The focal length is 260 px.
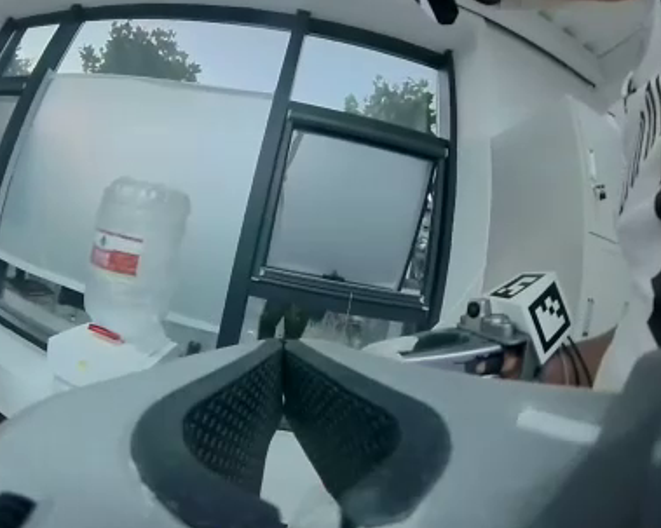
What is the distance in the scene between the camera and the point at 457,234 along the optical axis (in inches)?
47.99

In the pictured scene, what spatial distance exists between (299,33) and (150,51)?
929 millimetres

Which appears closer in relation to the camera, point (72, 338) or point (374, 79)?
point (72, 338)

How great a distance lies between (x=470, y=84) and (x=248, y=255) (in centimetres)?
144.4

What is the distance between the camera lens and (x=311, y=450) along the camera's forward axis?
93 mm

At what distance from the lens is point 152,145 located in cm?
105.1

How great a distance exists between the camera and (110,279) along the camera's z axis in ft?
1.775

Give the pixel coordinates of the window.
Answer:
[178,147]

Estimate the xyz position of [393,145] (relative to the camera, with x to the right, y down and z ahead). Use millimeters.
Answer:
(333, -582, 1245)

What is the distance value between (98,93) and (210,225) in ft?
3.719

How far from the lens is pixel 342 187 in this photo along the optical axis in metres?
1.301

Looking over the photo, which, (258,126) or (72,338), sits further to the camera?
(258,126)

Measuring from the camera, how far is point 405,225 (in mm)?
1417

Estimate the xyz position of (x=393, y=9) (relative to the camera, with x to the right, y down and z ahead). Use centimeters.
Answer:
(42.5, -137.3, 106.4)

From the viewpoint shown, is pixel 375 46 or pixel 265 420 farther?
pixel 375 46

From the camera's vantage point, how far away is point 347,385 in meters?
0.081

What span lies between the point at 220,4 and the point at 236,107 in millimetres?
773

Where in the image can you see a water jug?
[136,253]

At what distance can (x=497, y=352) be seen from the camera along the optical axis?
0.237 meters
